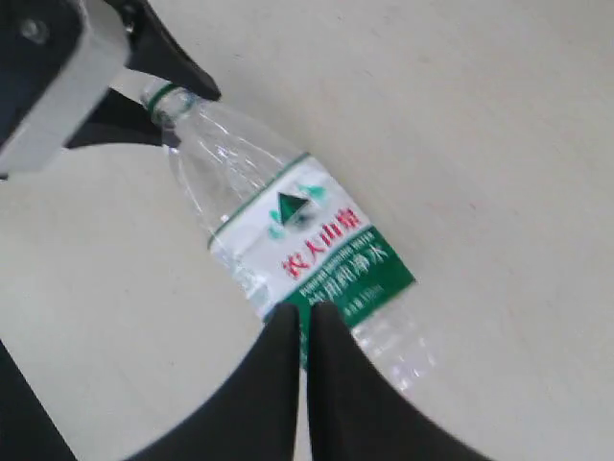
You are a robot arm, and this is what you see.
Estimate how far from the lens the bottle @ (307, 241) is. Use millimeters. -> Roughly 237 millimeters.
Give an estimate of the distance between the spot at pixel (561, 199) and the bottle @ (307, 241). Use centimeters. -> Roughly 13.3 centimeters.
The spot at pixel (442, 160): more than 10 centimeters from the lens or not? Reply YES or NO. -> YES.
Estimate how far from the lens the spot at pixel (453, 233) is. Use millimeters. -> Roughly 266 millimeters.
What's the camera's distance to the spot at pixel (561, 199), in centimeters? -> Roughly 24.6 centimeters.
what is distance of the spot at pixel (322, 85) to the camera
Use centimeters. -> Roughly 29.2 centimeters.
